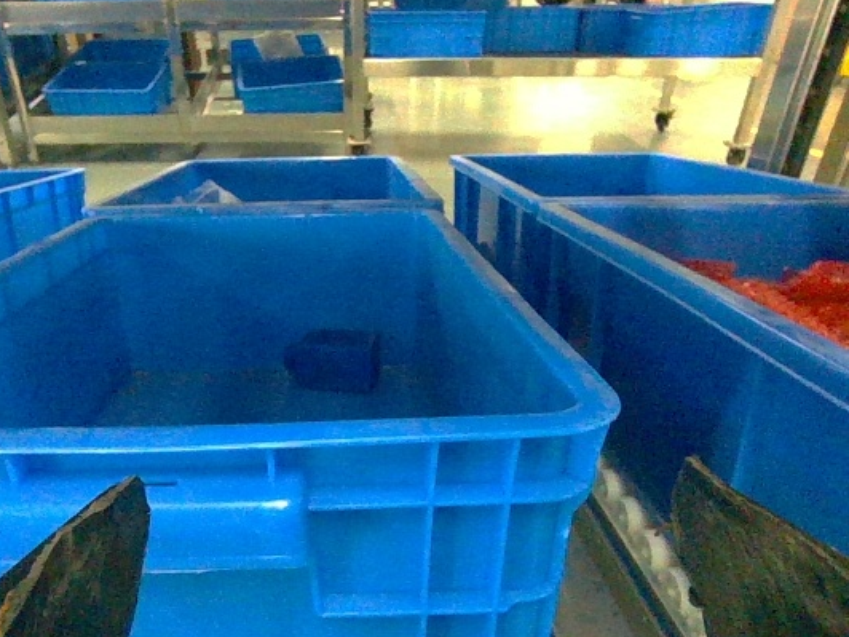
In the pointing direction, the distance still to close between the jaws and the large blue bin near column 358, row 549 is 0.09 meters.
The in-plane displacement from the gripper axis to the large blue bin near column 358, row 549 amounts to 0.01 meters to the left and 0.10 meters down.
